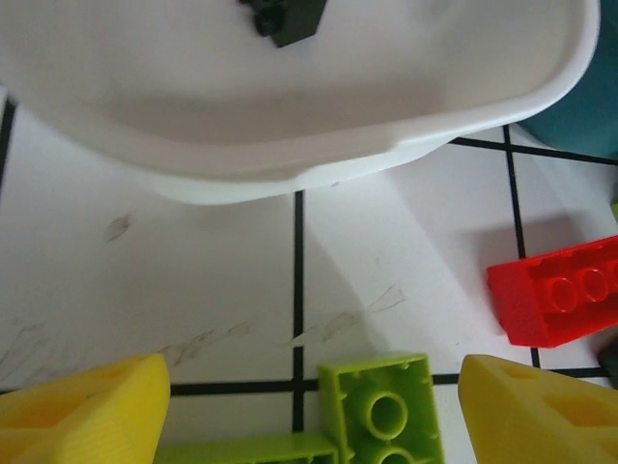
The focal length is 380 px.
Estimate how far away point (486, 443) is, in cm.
8.1
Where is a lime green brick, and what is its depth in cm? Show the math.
Position in the image: (379, 406)
Endpoints: (322, 423), (435, 406)
Apparent size = √((435 − 322)² + (423 − 406)²) = 114 px
Physical size ≈ 3.6 cm
Depth = focal length × physical size ÷ apparent size = 380 × 3.6 ÷ 114 = 12.0 cm
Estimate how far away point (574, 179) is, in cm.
18.2
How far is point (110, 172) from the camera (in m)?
0.130
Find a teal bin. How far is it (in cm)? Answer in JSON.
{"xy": [580, 125], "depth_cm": 15.4}
